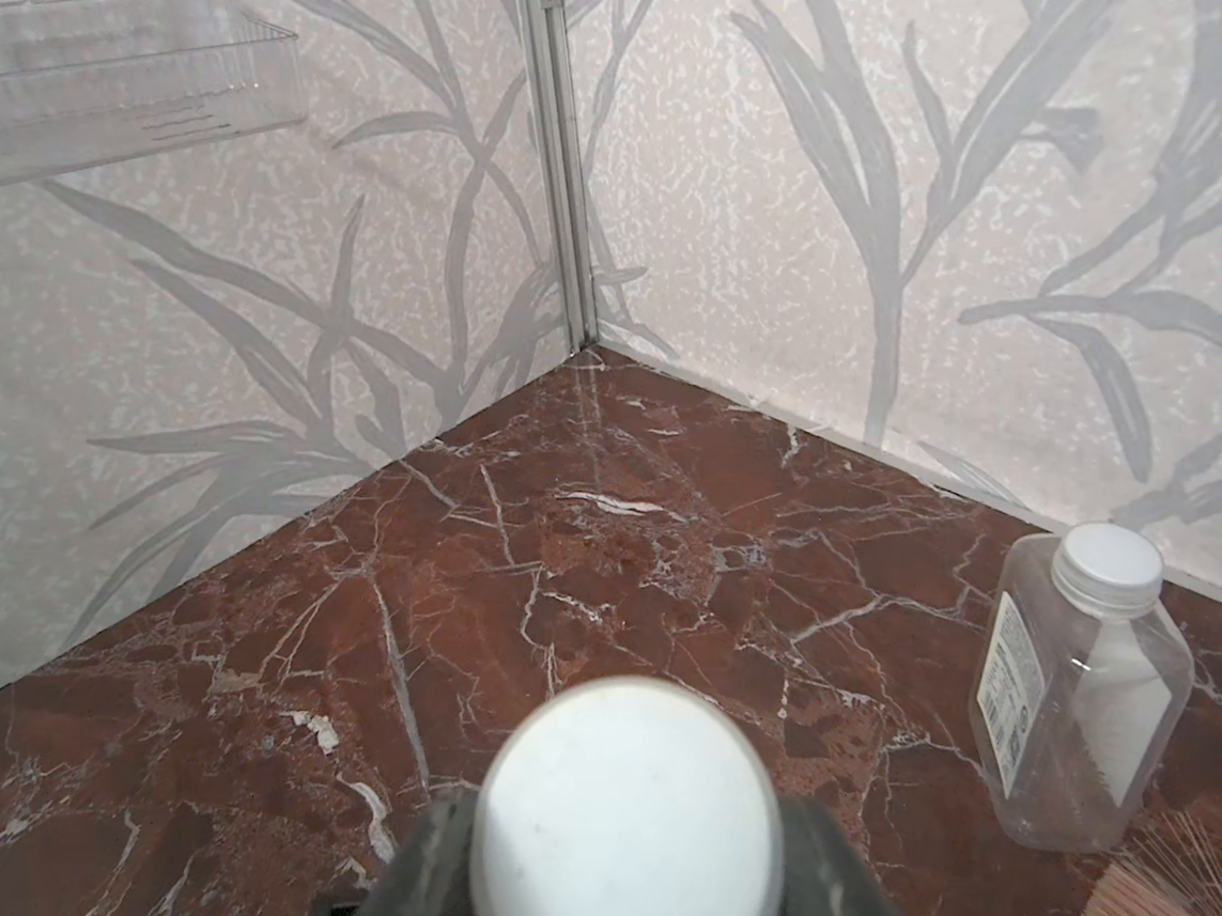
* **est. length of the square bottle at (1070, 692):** 168 mm
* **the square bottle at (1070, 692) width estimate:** 97 mm
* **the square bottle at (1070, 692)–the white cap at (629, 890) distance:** 326 mm
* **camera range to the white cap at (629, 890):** 77 mm
